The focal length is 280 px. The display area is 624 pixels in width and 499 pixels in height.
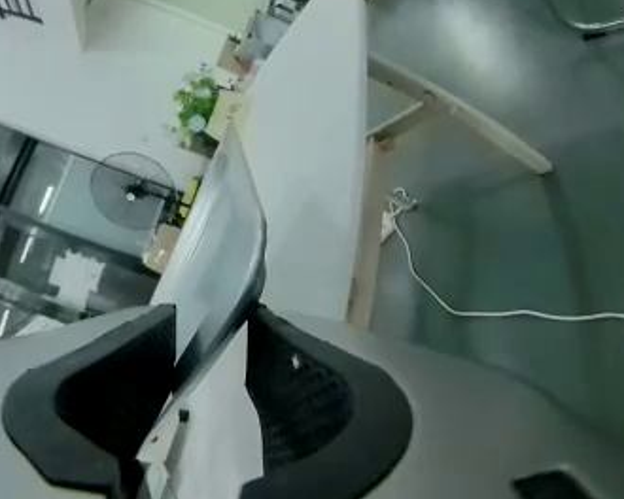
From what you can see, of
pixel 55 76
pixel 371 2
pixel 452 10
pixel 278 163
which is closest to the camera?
pixel 278 163

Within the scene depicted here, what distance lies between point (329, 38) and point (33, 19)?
3924mm

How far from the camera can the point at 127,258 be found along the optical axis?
2685 mm

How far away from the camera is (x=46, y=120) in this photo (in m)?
1.851

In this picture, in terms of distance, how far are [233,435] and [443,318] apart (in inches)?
31.10

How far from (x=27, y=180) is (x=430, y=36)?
144.80 inches

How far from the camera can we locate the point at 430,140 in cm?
110.3

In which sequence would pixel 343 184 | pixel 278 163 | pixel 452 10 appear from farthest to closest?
pixel 452 10 → pixel 278 163 → pixel 343 184

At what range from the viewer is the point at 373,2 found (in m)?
1.516

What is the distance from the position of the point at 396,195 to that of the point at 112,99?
9.649ft

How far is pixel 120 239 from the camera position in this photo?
8.611 ft

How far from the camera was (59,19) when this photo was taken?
143.6 centimetres

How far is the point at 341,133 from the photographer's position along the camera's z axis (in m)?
0.257

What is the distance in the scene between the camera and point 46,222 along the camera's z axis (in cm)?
215.1

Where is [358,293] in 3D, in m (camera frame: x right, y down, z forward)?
(0.092, 0.088, 0.609)

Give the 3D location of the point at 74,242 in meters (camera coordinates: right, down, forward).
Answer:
(-2.410, 0.068, 2.340)

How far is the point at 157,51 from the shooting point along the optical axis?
8.024 ft

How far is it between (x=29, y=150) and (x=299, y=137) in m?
3.478

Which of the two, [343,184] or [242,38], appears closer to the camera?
[343,184]

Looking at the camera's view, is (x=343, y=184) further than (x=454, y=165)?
No

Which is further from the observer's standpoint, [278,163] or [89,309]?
[89,309]

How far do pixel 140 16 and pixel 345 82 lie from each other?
3.862 m

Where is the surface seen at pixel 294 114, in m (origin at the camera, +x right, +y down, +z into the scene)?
(-0.017, -0.177, 0.356)
